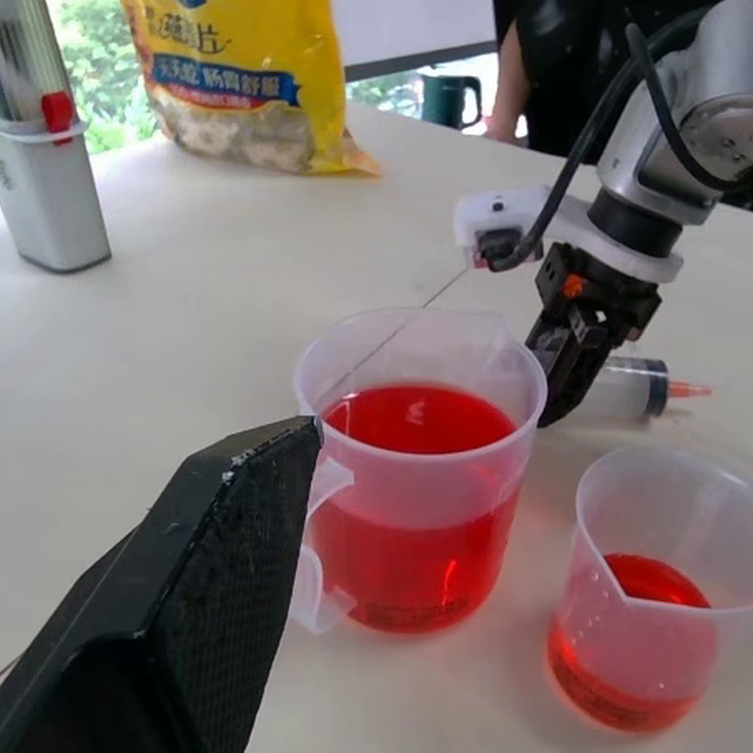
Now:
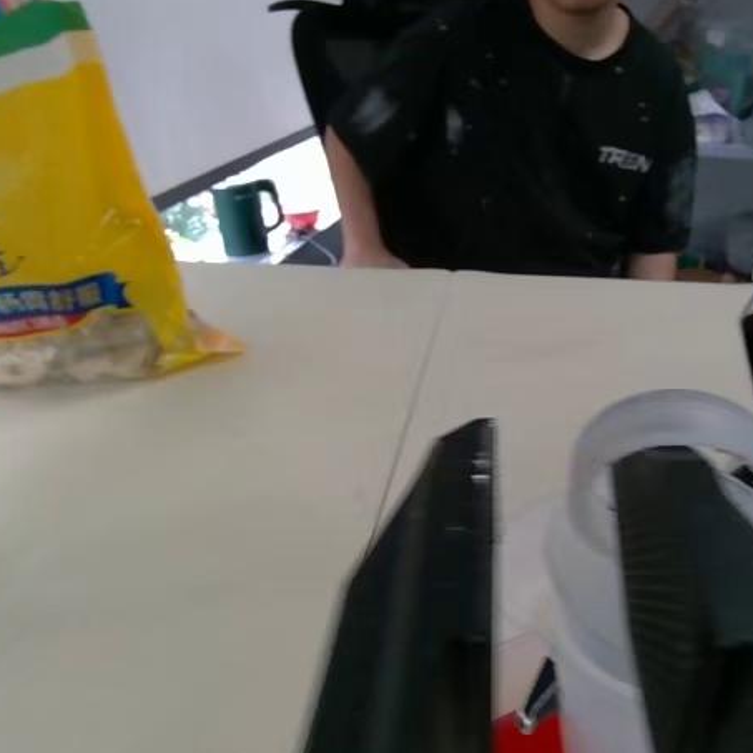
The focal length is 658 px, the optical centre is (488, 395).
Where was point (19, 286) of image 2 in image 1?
[223, 65]
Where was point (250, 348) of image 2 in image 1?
[386, 175]
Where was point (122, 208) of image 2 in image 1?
[310, 20]
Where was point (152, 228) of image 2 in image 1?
[331, 47]
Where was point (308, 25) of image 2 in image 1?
out of view
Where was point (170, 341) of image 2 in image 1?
[322, 148]
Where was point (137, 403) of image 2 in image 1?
[285, 188]
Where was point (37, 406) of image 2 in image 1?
[216, 171]
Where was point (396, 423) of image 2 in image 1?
hidden
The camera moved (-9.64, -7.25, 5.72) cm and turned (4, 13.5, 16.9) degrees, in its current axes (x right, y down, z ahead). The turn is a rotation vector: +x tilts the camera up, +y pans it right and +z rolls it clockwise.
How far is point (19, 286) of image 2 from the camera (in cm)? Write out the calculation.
In image 1: (223, 65)
Lens distortion: too large to triangulate
Depth by eye ≈ 40.7 cm
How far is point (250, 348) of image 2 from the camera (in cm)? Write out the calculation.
In image 1: (386, 175)
Lens distortion: small
Corrected for the turn = (386, 175) rotated by (-4, -13.5, -16.9) degrees = (166, 274)
Parallax in x = 166 - 250 = -84 px
Pixels from centre = 166 - 488 = -322 px
Depth = (focal length * move right - pixels from centre * move ahead) / parallax = (658 * (-9.64) - (-322) * 5.72) / (-84) = (-6343.12 - (-1841.84)) / (-84) = -4501.28 / (-84) = 53.6 cm
